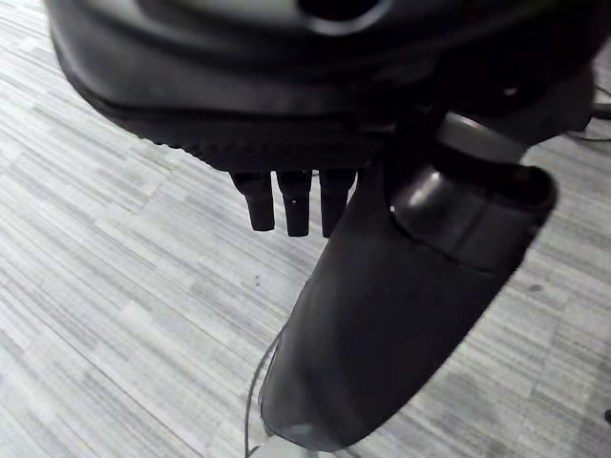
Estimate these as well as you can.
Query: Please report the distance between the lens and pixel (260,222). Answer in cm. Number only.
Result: 17.1
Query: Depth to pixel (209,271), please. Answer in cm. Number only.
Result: 67.8
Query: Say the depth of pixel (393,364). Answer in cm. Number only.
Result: 6.5
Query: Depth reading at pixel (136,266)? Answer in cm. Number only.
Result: 69.7
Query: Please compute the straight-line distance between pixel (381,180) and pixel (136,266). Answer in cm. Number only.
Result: 78.9
